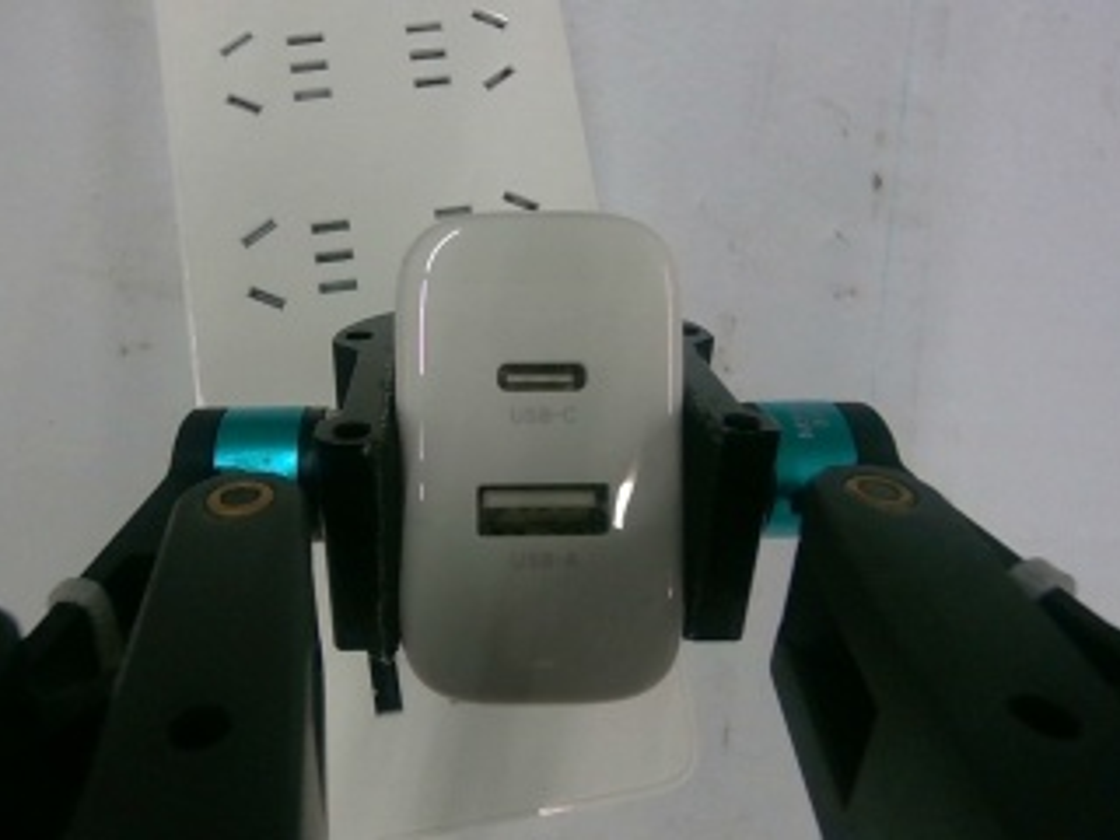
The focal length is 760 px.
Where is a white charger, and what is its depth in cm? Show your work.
Position in the image: (540, 323)
Edges: (539, 215), (539, 701)
Apparent size = 701 - 215 = 486 px
Physical size ≈ 6.1 cm
Distance = focal length × physical size / apparent size = 760 × 6.1 / 486 = 9.5 cm
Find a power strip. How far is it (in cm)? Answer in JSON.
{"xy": [376, 113], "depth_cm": 15.7}
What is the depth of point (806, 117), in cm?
19.7
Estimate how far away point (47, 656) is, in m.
0.07
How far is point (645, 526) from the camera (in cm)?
9.3
